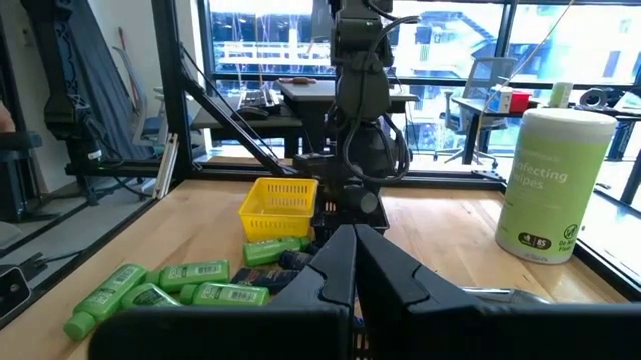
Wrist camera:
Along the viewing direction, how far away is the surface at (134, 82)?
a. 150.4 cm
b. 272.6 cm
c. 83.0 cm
b
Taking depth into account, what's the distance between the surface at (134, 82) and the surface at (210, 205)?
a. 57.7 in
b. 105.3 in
b
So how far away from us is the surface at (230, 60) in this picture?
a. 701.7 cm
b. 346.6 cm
b
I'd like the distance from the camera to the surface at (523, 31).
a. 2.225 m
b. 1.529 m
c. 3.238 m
c
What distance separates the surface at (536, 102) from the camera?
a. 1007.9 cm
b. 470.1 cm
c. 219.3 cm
c
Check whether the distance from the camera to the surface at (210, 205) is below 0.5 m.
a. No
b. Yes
a
